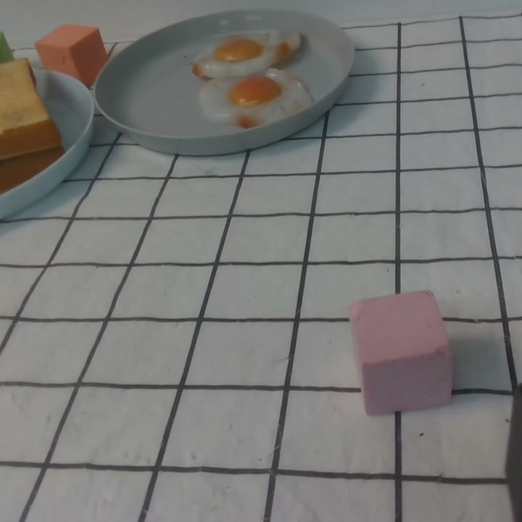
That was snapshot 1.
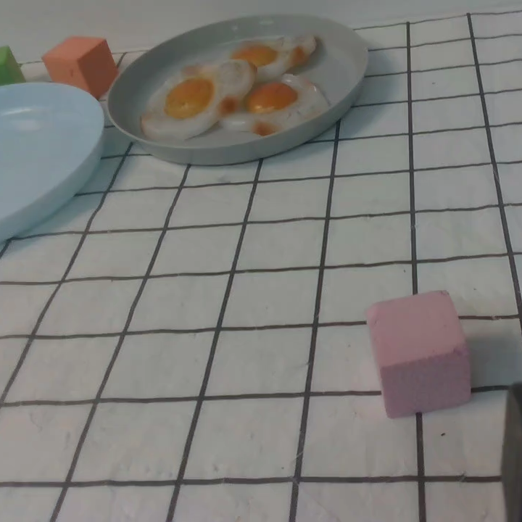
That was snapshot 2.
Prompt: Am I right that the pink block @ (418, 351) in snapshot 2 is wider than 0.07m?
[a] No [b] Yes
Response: a

